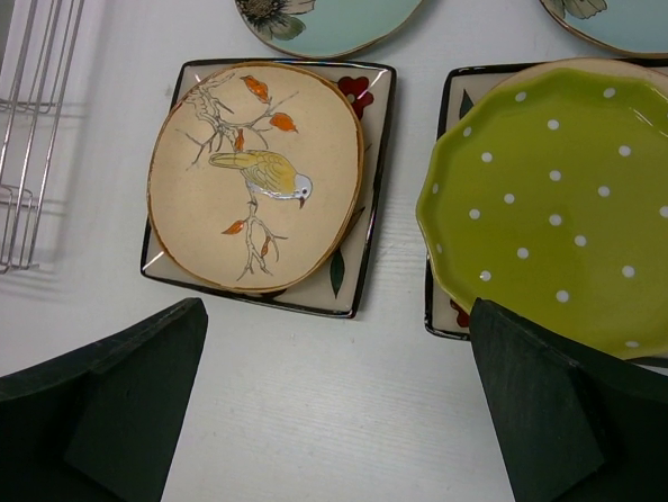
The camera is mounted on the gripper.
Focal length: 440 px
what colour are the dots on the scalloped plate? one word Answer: White
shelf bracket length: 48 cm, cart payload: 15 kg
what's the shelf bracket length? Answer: 48 cm
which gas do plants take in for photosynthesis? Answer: Carbon dioxide
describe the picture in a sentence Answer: Several decorative plates, some stacked on square ones, lie on a white surface with a wire rack at the left and two dark gripper fingers at the bottom.
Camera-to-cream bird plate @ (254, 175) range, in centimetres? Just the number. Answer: 38.0
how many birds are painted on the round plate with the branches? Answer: There is one bird painted on it.
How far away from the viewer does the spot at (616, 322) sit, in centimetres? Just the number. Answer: 27.4
